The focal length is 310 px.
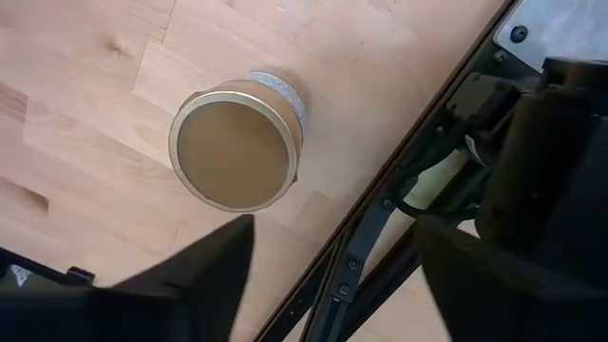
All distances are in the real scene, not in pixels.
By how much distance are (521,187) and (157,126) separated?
0.250 m

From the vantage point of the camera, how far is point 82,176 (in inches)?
11.02

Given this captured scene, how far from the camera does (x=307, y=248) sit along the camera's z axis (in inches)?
11.68

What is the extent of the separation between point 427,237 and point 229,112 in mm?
91

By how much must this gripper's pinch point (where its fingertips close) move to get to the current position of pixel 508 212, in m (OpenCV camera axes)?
(0.066, -0.004, 0.007)

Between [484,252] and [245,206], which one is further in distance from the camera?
[245,206]

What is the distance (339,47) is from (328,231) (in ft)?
0.521

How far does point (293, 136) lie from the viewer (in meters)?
0.137

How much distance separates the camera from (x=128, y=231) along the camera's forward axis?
30.4cm

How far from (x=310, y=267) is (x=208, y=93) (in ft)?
0.725

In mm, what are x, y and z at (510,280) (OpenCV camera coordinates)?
(42, 22, 63)

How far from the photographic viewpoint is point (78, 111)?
9.95 inches

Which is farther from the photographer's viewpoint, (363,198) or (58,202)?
(58,202)

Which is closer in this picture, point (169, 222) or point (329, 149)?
point (329, 149)

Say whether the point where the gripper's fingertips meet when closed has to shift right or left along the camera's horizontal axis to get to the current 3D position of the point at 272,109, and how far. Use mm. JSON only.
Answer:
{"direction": "left", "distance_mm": 24}

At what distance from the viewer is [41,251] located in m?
0.324

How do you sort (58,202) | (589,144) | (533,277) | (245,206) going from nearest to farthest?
(533,277) < (589,144) < (245,206) < (58,202)

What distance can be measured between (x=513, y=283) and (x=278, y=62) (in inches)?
7.99

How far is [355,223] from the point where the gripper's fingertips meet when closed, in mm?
144

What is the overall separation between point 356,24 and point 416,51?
0.152ft

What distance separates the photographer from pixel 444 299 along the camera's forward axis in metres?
0.088

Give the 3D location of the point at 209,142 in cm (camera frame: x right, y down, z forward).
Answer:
(-4.3, -1.4, 13.8)

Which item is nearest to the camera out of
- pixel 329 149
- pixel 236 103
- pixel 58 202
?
pixel 236 103

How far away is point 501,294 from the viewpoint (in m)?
0.065

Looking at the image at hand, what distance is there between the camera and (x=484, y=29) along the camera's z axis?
206mm

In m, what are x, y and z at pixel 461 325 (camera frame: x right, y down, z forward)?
(0.041, 0.040, 0.080)

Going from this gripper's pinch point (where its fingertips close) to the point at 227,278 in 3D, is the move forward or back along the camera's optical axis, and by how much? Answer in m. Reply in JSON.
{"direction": "back", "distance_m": 0.029}
